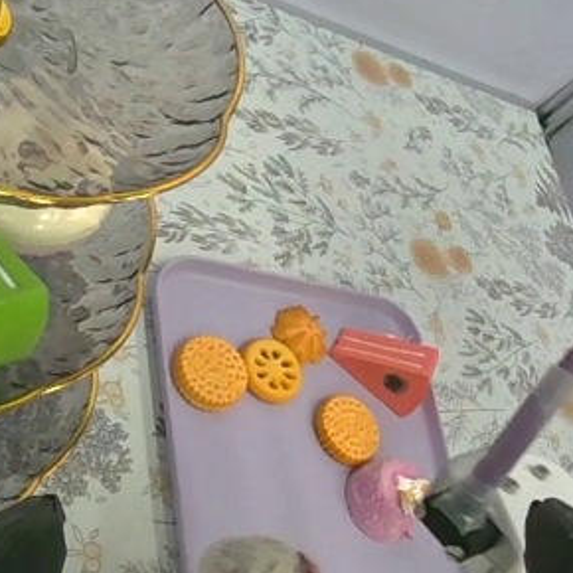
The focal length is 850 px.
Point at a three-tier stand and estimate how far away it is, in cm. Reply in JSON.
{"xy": [44, 64], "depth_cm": 25.5}
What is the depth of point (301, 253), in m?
0.623
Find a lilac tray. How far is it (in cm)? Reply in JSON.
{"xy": [259, 487], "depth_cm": 51.6}
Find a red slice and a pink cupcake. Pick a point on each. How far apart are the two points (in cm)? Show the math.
Red slice: at (388, 364), depth ~ 58.4 cm
Pink cupcake: at (388, 483), depth ~ 54.0 cm
Gap across the image ~ 7.7 cm
Depth gap = 58.4 - 54.0 = 4.4 cm
Distance = sqrt(gap across the image**2 + depth gap**2) = sqrt(7.7**2 + 4.4**2) = 8.9 cm
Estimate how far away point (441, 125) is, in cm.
81.0
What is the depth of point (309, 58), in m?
0.729
